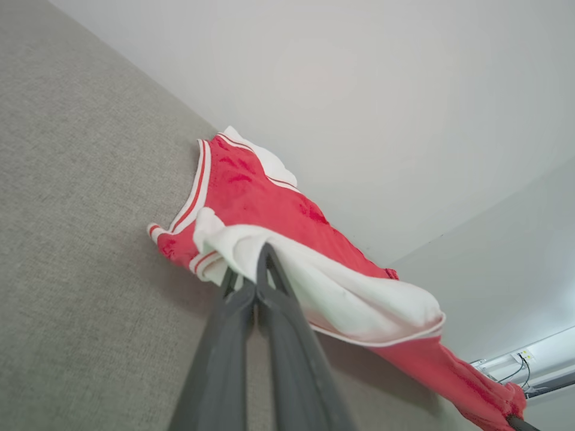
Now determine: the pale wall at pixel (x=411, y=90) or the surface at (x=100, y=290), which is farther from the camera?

the pale wall at pixel (x=411, y=90)

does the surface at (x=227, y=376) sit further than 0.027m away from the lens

yes

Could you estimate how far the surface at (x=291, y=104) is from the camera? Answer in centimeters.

59cm

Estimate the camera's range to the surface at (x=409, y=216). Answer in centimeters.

81cm

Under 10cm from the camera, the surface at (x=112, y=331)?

no

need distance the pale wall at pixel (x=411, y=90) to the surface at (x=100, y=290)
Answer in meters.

0.62m

